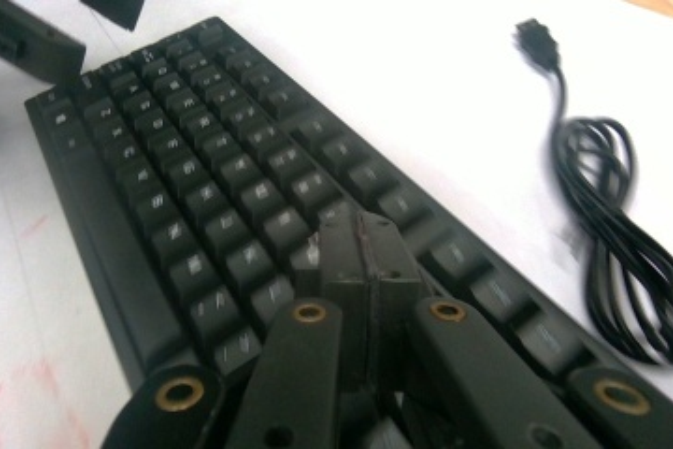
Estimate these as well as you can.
Prompt: For my lab report, what is the width of the space bar? (in m) Answer in a sentence.
Response: The real-world width of the space bar is close to 0.017 m.

Prompt: Find the real distance, not the image one, between the keyboard located at x=206, y=163 and the space bar located at x=154, y=330. (in m) Answer in a sentence.
Response: A straight line from the keyboard located at x=206, y=163 to the space bar located at x=154, y=330 would be 0.079 m long.

